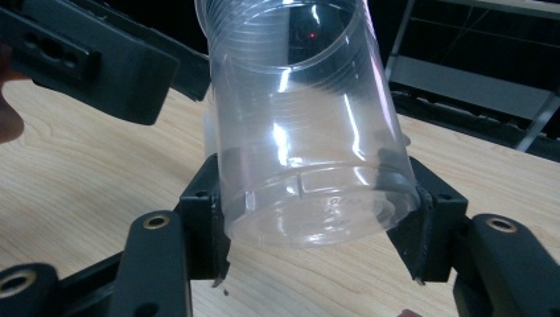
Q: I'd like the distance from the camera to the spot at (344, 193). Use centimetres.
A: Looks like 6.6 centimetres.
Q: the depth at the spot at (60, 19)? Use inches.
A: Looks like 3.0 inches.
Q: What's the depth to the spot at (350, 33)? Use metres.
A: About 0.077 metres from the camera.
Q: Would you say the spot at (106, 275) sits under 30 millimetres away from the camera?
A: no
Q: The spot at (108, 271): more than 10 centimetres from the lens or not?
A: no
